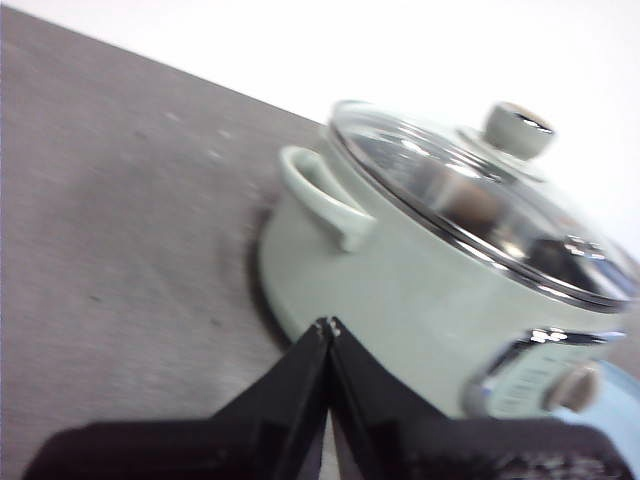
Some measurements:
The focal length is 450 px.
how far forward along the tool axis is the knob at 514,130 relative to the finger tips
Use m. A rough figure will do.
0.18
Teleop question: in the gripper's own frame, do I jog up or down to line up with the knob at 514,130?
up
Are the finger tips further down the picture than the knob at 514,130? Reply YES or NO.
YES
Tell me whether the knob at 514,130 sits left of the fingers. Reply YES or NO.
NO
